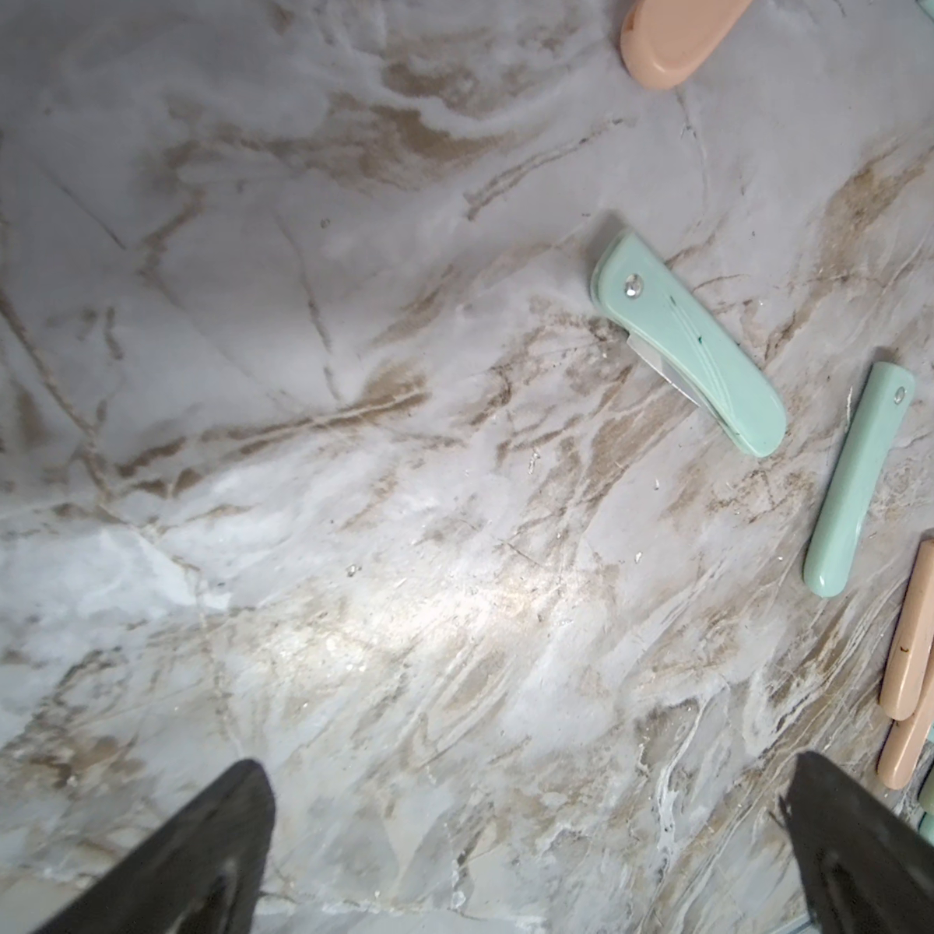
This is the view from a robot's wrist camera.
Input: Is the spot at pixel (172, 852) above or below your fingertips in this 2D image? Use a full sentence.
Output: The spot at pixel (172, 852) appears below the fingertips in the 2D image.
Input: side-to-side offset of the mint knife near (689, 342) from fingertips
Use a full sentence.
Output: In the left-right direction, the mint knife near (689, 342) is displaced from the claw by 5.2 centimetres right.
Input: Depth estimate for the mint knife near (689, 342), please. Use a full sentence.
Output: Measured from the camera, the mint knife near (689, 342) is 17.0 centimetres away.
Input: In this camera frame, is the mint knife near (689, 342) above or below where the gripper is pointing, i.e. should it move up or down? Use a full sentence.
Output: To be aimed dead at the mint knife near (689, 342), I should move in my camera view up.
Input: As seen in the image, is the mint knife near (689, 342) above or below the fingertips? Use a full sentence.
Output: The mint knife near (689, 342) appears above the fingertips in the image.
